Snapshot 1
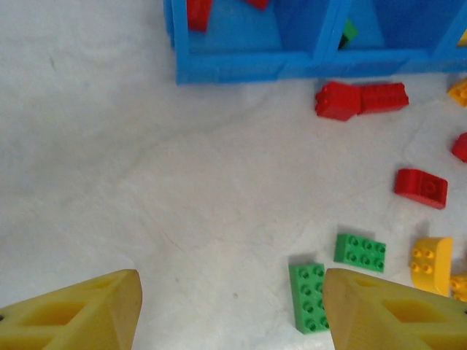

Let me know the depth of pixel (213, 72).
29.1 centimeters
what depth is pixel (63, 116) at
29.4 centimeters
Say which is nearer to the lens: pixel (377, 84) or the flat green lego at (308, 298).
The flat green lego at (308, 298)
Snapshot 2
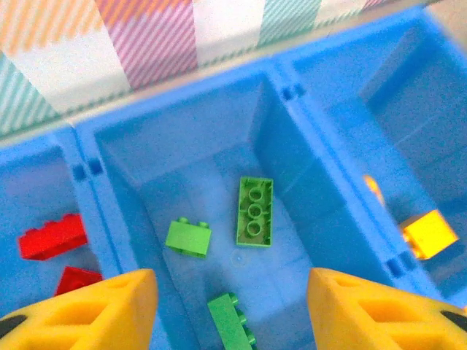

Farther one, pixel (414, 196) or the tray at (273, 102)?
Pixel (414, 196)
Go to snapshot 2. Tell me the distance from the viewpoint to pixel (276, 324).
25.6 centimeters
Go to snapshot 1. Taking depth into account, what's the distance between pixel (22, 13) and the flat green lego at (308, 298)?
42.4 centimeters
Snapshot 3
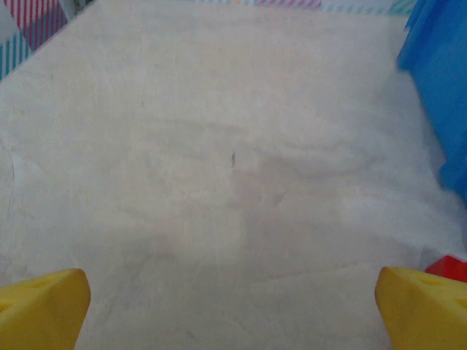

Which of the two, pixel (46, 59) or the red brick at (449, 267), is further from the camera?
Pixel (46, 59)
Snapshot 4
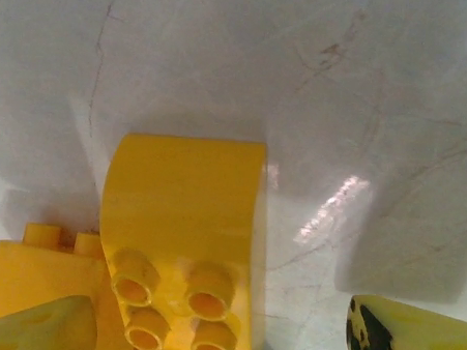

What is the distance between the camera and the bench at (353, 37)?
6.9 centimeters
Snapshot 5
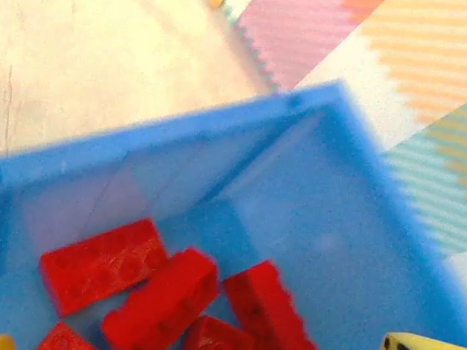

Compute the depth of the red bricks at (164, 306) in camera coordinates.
20.8 centimeters
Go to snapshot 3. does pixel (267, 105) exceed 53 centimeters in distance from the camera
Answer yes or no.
No
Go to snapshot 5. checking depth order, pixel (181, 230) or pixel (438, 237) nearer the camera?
Pixel (181, 230)
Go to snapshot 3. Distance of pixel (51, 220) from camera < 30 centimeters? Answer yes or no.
Yes
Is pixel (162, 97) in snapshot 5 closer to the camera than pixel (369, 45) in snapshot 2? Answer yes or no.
No
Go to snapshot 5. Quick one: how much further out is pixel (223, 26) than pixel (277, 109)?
20.2 centimeters
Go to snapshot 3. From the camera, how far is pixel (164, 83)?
25.2 centimeters
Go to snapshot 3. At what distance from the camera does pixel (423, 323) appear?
7.2 centimeters
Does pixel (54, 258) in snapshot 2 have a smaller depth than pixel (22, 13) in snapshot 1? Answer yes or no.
Yes
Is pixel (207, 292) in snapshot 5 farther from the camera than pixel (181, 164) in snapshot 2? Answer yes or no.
No
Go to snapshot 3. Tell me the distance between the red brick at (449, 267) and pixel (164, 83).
23.5 centimeters
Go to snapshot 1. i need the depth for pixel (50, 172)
28.0 centimeters
